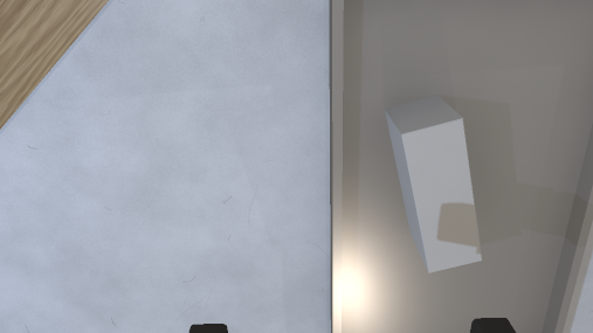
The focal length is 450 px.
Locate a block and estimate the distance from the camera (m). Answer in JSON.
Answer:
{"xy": [435, 181], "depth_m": 0.213}

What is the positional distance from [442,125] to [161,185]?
154mm

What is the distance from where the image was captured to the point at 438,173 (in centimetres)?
21.1

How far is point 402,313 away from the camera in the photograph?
29.7cm

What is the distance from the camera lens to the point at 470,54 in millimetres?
225

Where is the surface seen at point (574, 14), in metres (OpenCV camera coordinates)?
(0.136, -0.074, 0.218)

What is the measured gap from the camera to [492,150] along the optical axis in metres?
0.25

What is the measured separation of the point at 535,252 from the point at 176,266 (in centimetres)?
22.1

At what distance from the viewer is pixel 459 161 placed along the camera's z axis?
209 mm

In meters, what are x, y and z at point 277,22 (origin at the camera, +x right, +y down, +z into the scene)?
(-0.009, -0.070, 0.218)

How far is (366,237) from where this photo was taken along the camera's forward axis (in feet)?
0.89

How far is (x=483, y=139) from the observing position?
245mm

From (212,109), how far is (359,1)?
0.302 feet

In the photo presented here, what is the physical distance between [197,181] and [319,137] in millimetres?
74

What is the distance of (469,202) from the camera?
218mm

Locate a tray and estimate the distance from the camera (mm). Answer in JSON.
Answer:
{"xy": [521, 144], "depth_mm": 247}
